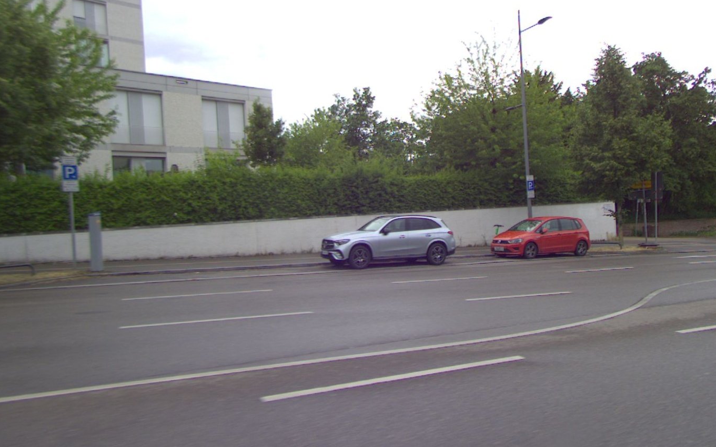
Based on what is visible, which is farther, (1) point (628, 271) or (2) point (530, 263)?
(2) point (530, 263)

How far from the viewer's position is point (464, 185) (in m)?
26.5

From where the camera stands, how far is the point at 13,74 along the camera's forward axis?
12.1 meters

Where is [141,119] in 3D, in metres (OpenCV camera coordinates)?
(-12.21, -5.64, 29.63)

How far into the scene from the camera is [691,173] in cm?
3922

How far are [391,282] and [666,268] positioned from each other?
9010mm

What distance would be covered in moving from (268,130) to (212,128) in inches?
405

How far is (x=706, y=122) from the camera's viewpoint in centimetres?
3788

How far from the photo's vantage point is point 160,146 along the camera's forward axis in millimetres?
29986

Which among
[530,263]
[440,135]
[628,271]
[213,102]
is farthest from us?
[213,102]

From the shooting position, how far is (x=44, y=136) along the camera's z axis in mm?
14648

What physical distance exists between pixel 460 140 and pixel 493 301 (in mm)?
19187

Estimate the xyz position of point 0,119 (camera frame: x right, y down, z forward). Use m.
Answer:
(-8.89, -2.50, 13.15)

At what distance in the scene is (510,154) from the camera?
90.3ft

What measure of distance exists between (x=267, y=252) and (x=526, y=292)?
13.0 meters

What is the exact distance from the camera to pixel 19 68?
1244 centimetres

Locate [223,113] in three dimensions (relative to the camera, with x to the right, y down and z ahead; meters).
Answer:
(-8.47, -6.66, 32.85)

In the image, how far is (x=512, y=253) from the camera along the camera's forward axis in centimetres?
2020

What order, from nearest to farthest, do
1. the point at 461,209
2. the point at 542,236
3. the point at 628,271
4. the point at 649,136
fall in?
the point at 628,271, the point at 542,236, the point at 649,136, the point at 461,209

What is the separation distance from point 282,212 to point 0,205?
9912 mm

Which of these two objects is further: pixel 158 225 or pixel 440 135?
pixel 440 135

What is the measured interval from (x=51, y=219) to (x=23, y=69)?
7.62 m

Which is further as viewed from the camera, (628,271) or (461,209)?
(461,209)
